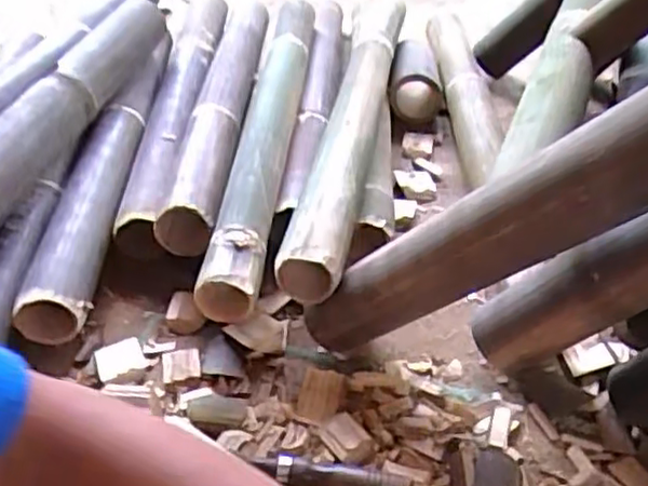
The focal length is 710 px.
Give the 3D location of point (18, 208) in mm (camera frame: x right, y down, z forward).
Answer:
(-316, -35, 740)

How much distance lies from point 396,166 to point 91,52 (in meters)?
0.406

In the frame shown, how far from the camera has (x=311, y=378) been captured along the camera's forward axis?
0.647 metres

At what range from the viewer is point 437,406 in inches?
24.81

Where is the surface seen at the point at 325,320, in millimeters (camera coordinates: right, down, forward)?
(2, 72, 654)

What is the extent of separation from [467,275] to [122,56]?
54.8cm

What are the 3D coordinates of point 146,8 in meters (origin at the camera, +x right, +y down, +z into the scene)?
(-0.247, -0.326, 0.993)

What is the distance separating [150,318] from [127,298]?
35 mm

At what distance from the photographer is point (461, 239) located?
0.529 m

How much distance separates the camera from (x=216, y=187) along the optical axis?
2.498 ft

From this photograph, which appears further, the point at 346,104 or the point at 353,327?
the point at 346,104

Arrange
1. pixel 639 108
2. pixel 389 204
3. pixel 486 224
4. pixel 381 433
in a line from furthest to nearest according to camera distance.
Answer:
pixel 389 204
pixel 381 433
pixel 486 224
pixel 639 108

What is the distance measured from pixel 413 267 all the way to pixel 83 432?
32.2cm

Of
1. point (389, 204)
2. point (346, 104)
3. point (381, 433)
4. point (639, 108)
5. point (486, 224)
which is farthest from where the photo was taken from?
point (346, 104)

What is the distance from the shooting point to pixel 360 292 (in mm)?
616

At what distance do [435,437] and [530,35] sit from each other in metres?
0.646

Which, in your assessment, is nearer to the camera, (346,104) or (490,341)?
(490,341)

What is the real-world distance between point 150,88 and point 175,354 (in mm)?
433

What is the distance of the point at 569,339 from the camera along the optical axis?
0.601m

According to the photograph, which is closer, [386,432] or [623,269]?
[623,269]

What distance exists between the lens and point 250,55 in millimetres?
1037

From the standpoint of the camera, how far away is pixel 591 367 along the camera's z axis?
664mm

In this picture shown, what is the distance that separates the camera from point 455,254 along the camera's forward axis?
535mm
